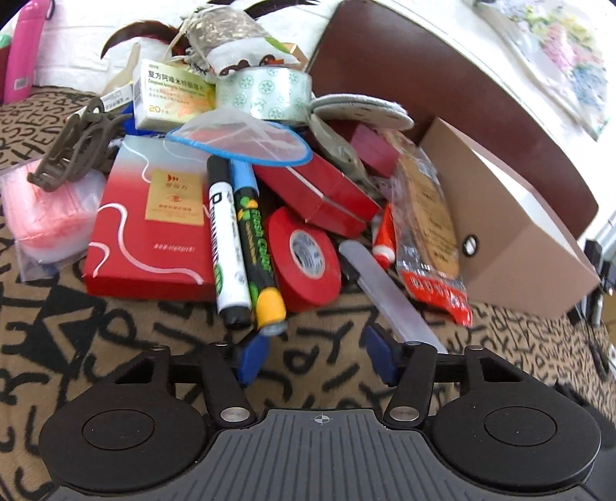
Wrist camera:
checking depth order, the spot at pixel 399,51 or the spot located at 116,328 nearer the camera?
The spot located at 116,328.
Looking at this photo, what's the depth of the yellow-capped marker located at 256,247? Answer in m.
0.157 m.
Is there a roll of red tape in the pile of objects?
Yes, there is.
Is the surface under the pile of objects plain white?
No, it's patterned.
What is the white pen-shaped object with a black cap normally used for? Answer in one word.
Writing
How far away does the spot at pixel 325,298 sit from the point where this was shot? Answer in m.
0.192 m.
